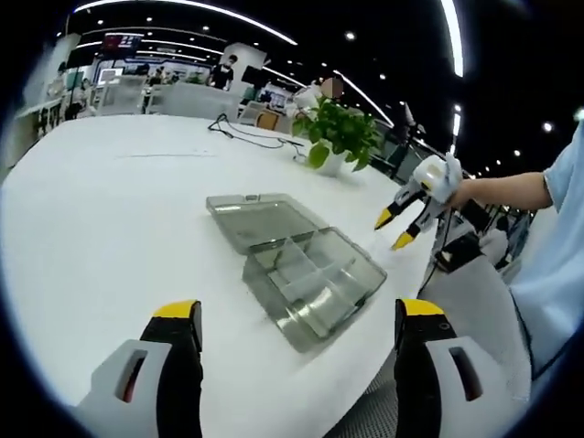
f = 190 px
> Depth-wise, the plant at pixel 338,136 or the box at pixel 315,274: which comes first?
the box
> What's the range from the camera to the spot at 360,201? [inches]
25.0in
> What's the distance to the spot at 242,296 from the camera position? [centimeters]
19.0cm
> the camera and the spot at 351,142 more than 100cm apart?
no
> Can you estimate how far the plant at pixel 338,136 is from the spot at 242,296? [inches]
24.2in
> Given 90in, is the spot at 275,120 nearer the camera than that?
no
